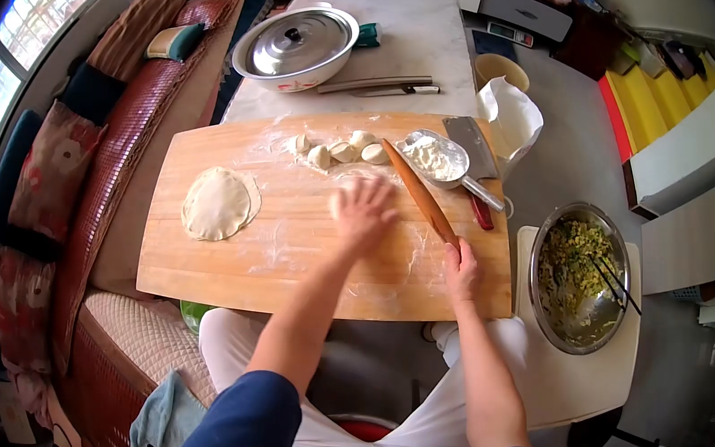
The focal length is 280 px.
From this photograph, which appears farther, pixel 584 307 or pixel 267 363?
pixel 584 307

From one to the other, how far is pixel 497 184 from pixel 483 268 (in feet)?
0.658

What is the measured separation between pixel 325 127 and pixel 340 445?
70.4 centimetres

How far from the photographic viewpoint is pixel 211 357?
460 mm

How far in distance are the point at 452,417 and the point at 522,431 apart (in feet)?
0.601

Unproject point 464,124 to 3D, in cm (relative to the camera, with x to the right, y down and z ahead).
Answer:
(27.0, -25.4, 63.4)

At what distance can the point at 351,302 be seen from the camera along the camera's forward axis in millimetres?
534

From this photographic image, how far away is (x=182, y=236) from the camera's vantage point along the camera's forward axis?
1.968 ft

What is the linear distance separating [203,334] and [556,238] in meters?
0.810

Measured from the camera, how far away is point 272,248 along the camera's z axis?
57.1cm

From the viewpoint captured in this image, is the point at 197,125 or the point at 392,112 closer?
the point at 392,112

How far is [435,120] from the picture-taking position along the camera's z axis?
2.104ft

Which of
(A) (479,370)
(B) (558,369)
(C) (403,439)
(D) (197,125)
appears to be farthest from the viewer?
(D) (197,125)

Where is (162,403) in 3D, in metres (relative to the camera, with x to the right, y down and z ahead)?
(-0.537, 0.476, 0.484)

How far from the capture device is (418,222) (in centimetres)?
57.0

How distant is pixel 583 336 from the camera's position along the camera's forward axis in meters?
0.443

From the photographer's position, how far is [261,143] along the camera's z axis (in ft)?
2.184

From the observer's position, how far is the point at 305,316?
35.1cm

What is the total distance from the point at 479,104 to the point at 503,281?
501 millimetres

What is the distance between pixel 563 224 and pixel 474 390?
43.0 centimetres

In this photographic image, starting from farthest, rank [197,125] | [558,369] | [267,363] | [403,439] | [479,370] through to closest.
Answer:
1. [197,125]
2. [558,369]
3. [403,439]
4. [479,370]
5. [267,363]

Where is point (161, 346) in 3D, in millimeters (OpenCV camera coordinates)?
(-579, 347, 597)

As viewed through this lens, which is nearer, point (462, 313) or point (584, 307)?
point (462, 313)
